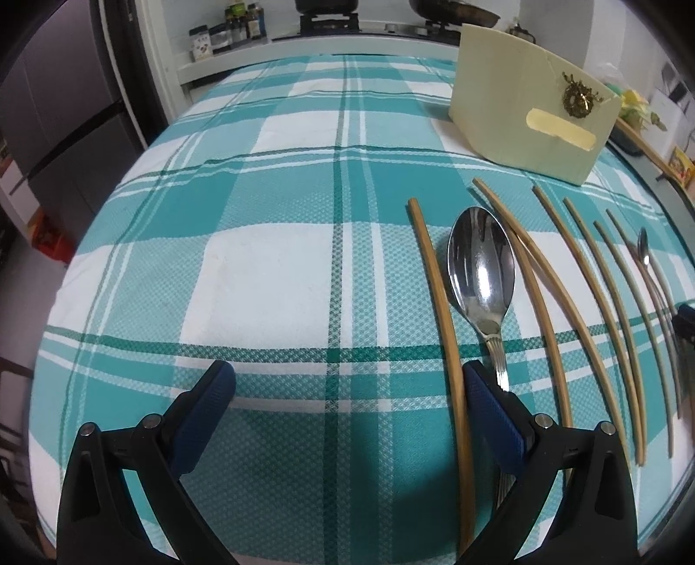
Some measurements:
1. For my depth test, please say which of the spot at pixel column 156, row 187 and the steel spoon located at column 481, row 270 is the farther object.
spot at pixel column 156, row 187
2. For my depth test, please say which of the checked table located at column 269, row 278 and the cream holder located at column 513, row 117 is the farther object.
cream holder
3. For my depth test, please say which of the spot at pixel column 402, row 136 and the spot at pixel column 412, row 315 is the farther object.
spot at pixel column 402, row 136
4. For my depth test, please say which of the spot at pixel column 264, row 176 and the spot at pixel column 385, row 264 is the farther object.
spot at pixel column 264, row 176
